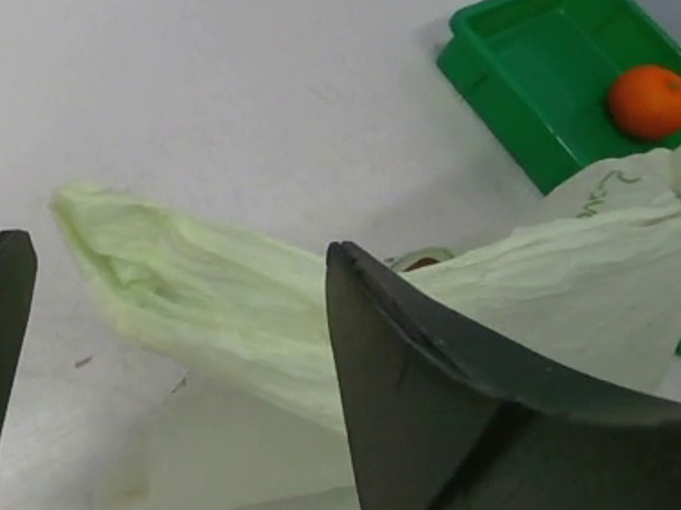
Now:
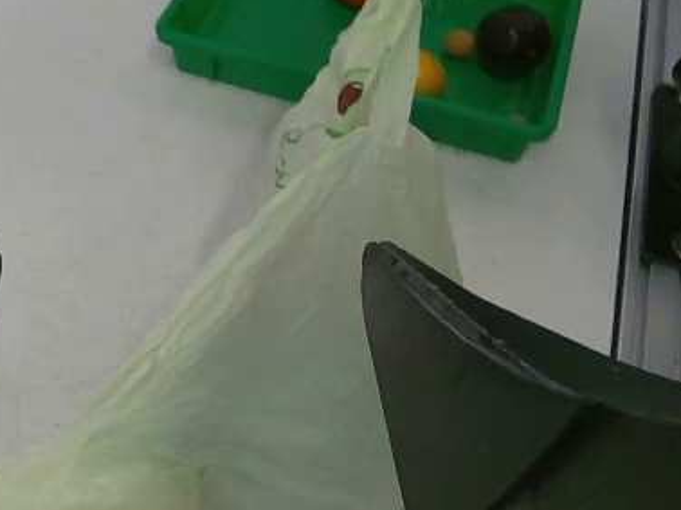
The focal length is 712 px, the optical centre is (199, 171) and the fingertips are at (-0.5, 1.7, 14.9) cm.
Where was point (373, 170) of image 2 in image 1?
out of view
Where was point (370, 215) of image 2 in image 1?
[670, 305]
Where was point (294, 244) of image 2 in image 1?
[597, 278]
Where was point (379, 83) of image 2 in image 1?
out of view
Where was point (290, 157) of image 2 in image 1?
[616, 193]
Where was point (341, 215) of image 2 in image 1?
[656, 284]
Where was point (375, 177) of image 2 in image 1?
out of view
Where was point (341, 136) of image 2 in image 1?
out of view
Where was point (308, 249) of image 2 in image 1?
[610, 292]
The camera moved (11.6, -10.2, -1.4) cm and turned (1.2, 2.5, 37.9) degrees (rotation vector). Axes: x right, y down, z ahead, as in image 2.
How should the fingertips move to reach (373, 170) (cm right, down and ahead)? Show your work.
Match in image 1: out of view, so can't triangulate
Estimated depth ≈ 37.2 cm
Right of the camera = (x - centre x) · depth / focal length = (373 - 199) · 37.2 / 712 = 9.1 cm
Down from the camera = (y - centre y) · depth / focal length = (170 - 171) · 37.2 / 712 = -0.1 cm
Offset = (right, down, depth) - fingertips = (9.1, -0.1, 37.2) - (-0.5, 1.7, 14.9) = (9.6, -1.8, 22.3) cm
If I closed now, would that point be between the fingertips? no
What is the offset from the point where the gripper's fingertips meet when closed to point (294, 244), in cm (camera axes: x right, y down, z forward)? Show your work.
Match in image 1: (597, 278)
Lens distortion: small
Without the rotation = (597, 278) rotated by (-1.2, -2.5, -37.9) degrees = (546, 38)
Disparity in x = 546 - 294 = 252 px
Pixels from centre = 546 - 199 = 347 px
Depth = (focal length · move right - pixels from centre · move ahead) / disparity = (712 · 11.6 - 347 · (-1.4)) / 252 = (8259.2 - (-485.8)) / 252 = 8745 / 252 = 34.7 cm
Right of the camera = (x - centre x) · depth / focal length = (294 - 199) · 34.7 / 712 = 4.6 cm
Down from the camera = (y - centre y) · depth / focal length = (244 - 171) · 34.7 / 712 = 3.6 cm
Offset = (right, down, depth) - fingertips = (4.6, 3.6, 34.7) - (-0.5, 1.7, 14.9) = (5.1, 1.9, 19.8) cm
If I closed now, would that point be between the fingertips? no
